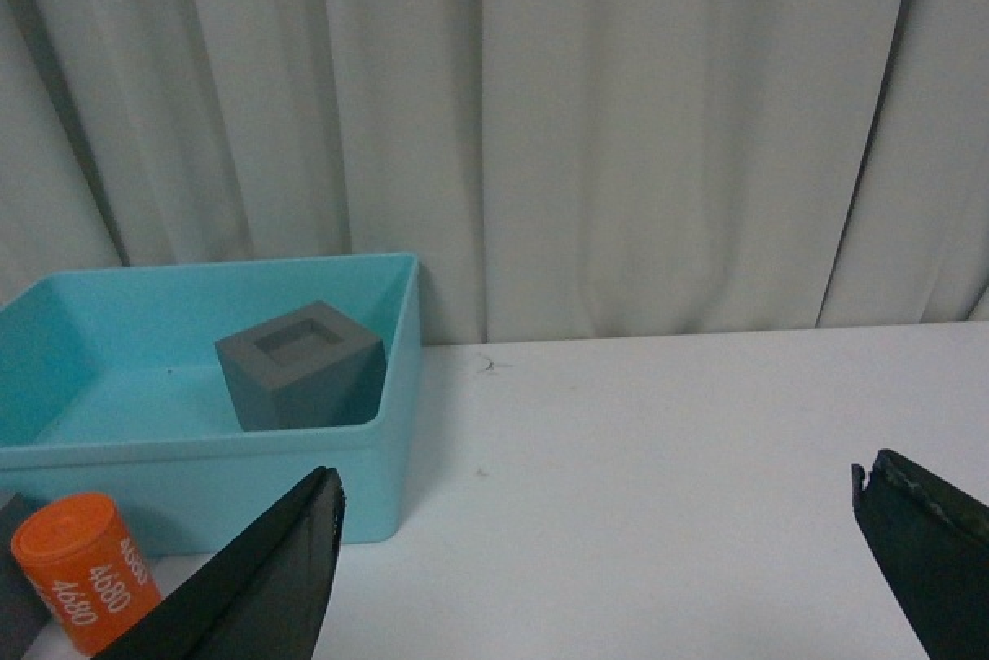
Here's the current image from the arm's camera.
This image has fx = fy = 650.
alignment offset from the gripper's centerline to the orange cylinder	Left by 23.1 cm, down by 19.0 cm
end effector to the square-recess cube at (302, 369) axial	29.4 cm
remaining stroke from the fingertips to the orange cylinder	14.4 cm
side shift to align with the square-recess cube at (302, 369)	Left by 16.1 cm
